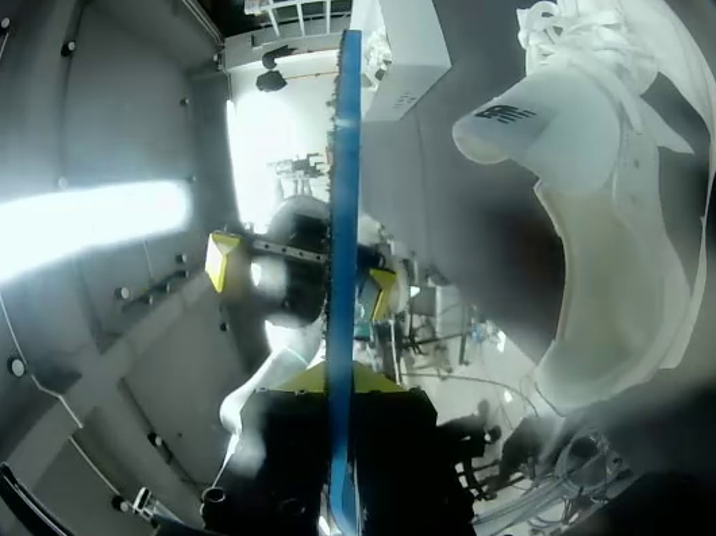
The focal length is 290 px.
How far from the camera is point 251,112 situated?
156.96 inches

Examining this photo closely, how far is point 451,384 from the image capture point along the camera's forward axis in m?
2.642

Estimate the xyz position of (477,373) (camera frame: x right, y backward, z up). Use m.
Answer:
(0.970, -2.052, -0.852)

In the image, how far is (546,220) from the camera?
24.8cm

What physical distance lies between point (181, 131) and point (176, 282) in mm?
2238

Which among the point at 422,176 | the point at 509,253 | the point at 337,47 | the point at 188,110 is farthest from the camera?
the point at 337,47

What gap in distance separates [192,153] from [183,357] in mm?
2971

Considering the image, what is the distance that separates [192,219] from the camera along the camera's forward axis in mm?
3599

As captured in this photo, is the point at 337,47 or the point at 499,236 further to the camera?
the point at 337,47

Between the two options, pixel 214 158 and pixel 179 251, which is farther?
pixel 214 158

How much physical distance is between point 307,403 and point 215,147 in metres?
4.874

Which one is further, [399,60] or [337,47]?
[337,47]

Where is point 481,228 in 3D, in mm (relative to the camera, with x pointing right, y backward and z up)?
(188, -401, 58)

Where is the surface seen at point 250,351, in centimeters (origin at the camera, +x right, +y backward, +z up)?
(-187.3, -462.5, -148.9)

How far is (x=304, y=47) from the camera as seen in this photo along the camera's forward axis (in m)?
3.651

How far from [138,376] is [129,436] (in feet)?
2.040

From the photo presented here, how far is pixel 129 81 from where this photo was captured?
1845 millimetres

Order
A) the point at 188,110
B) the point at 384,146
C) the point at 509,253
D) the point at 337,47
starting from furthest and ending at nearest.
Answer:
the point at 337,47
the point at 188,110
the point at 384,146
the point at 509,253

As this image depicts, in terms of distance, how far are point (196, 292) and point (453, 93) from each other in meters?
3.546

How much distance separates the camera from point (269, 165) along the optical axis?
1644 mm

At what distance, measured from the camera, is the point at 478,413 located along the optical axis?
2005 mm

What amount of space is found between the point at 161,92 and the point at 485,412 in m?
5.014

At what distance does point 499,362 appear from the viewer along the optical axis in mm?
1705
